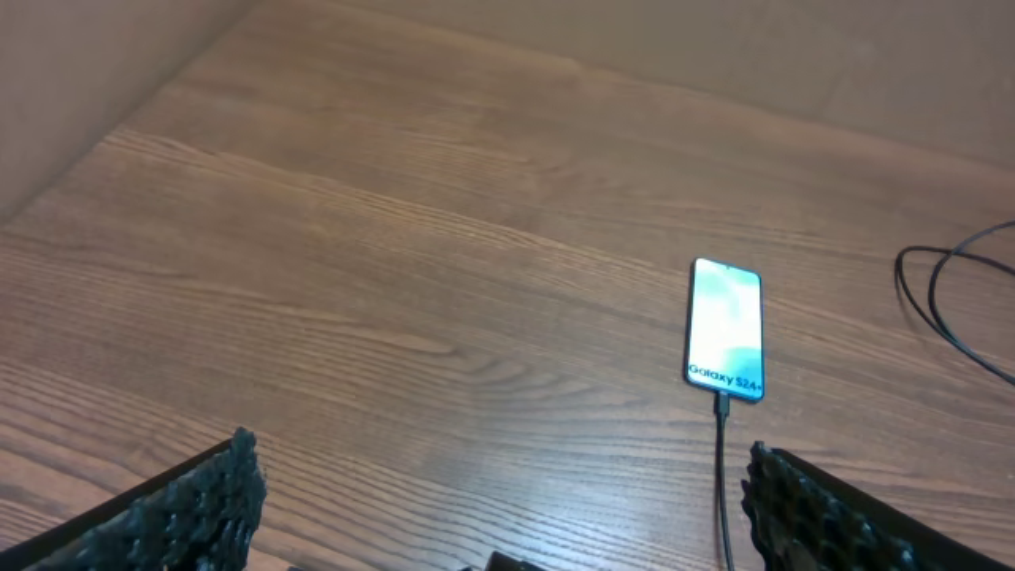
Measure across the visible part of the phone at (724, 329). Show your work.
True span ≈ 7.8 cm
Endpoints: (689, 329), (762, 329)
Apparent span = 762 − 689 = 73 px
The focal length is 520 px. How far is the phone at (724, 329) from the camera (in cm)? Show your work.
Depth = focal length × true span ÷ apparent span = 520 × 7.8 ÷ 73 = 55.6 cm
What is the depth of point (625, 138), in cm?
69.2
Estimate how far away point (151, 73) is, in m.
0.637
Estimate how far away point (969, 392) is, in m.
0.523
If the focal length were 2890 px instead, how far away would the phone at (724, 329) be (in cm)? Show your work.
Depth = focal length × true span ÷ apparent span = 2890 × 7.8 ÷ 73 = 308.8 cm
